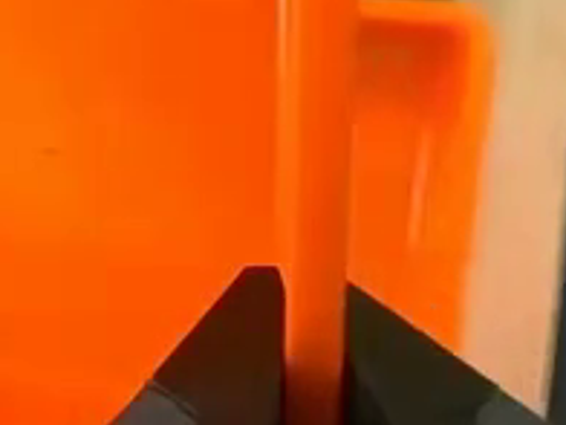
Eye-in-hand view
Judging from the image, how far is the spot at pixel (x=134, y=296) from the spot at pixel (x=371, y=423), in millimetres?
110 millimetres.

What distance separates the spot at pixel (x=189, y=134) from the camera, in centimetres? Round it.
17 centimetres.

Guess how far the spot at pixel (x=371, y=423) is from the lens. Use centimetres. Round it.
7 centimetres.

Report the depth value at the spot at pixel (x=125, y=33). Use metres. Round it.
0.16 metres.

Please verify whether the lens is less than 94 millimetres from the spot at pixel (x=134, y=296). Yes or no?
No.

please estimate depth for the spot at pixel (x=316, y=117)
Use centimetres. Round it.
7 centimetres.

